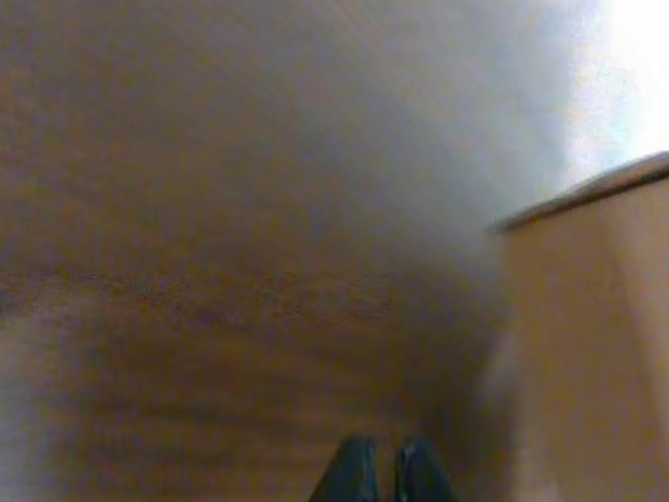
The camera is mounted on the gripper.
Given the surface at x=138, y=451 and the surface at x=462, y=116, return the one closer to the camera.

The surface at x=138, y=451

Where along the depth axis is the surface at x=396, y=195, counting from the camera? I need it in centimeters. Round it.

Approximately 16 centimeters

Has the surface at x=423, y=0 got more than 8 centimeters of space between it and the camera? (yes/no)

Yes

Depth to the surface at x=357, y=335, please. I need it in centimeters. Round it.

Approximately 16 centimeters

